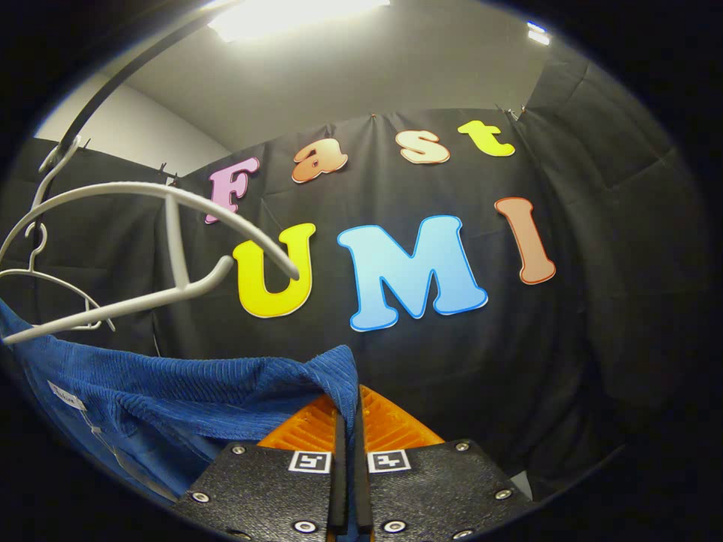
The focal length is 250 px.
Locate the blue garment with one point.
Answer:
[182,395]

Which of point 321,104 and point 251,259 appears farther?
point 321,104

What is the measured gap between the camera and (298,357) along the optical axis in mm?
611

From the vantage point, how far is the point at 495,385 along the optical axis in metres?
0.51

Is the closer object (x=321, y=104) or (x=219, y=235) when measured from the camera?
(x=219, y=235)

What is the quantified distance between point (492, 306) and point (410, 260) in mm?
255

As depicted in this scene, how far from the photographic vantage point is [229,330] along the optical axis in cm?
67.9

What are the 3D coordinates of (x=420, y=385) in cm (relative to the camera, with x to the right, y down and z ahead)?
(15.2, 32.4, 53.1)

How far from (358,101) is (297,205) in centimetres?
186.3

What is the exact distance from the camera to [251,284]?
0.72 meters

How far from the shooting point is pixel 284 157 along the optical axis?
34.18 inches

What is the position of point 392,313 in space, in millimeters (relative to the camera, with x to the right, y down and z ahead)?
(77, 120, 591)

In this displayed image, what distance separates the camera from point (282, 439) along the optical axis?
0.07 m

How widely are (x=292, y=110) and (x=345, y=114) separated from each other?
518 millimetres

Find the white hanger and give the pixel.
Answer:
(176, 241)

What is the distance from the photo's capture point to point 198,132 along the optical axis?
66.39 inches

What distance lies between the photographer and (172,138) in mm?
1371

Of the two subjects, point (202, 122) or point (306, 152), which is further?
point (202, 122)

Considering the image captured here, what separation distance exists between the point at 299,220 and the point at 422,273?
43.0 cm
